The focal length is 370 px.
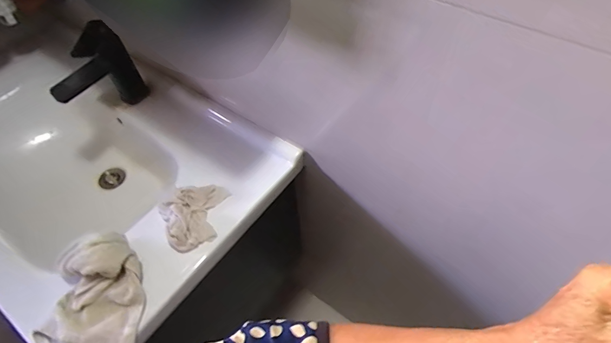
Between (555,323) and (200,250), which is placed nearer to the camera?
(555,323)

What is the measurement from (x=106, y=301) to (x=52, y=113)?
0.504 m

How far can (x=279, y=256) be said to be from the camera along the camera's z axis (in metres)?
0.983

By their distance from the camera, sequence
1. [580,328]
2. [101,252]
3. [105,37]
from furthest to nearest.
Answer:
[105,37]
[101,252]
[580,328]

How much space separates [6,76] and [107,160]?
1.140ft

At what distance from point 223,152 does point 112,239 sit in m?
0.400

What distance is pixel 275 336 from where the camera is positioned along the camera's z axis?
29.2cm

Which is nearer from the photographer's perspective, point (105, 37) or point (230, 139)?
point (105, 37)

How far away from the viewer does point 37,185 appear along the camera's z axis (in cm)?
90.9

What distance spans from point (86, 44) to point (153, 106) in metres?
0.180

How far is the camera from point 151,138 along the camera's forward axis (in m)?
0.879

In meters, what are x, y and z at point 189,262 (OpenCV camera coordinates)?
(-0.180, 0.141, 0.578)

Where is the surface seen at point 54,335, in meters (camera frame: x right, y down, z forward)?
(-0.338, 0.221, 0.502)

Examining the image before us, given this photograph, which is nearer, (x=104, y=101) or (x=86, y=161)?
(x=104, y=101)

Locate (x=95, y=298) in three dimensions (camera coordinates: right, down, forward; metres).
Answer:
(-0.300, 0.182, 0.532)

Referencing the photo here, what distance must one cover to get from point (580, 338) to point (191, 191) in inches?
21.60

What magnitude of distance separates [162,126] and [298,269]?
0.500m

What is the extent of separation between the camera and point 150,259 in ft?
1.914

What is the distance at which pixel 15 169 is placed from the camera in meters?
0.877

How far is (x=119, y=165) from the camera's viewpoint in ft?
2.950

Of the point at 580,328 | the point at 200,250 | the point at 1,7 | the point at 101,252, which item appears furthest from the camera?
the point at 1,7

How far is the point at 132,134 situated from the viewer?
86.4cm

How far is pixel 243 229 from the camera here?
2.029 feet
